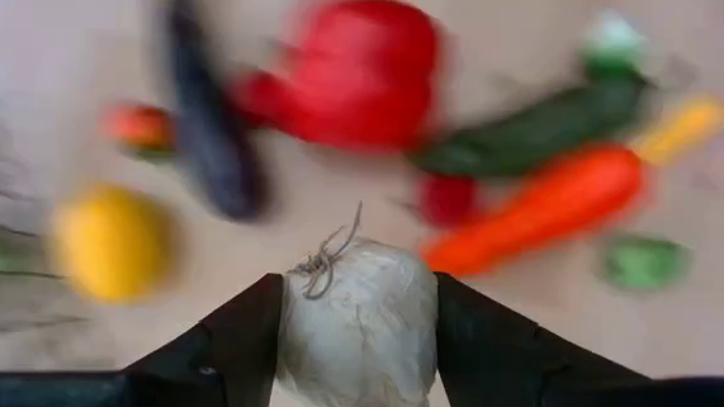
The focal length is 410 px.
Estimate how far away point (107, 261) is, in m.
0.21
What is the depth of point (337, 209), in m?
0.25
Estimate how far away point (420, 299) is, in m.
0.09
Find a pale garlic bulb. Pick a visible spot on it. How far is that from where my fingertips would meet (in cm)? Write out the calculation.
Where the fingertips would meet: pixel (360, 291), depth ≈ 11.0 cm
Pale garlic bulb: pixel (356, 330), depth ≈ 8.8 cm
Forward = object depth - fingertip depth = 8.8 - 11.0 = -2.2 cm
Right of the fingertips ≈ -0.3 cm
Down from the fingertips ≈ 0.5 cm
Total distance = √(forward² + right² + down²) = √((-2.2)² + (-0.3)² + 0.5²) = 2.3 cm
